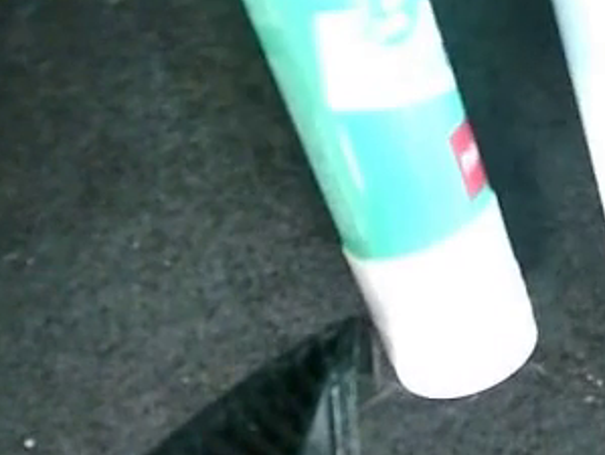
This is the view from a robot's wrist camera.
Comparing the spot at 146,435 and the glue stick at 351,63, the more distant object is the spot at 146,435.
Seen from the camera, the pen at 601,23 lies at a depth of 4.3 in.
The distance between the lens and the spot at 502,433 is 5.8 in.
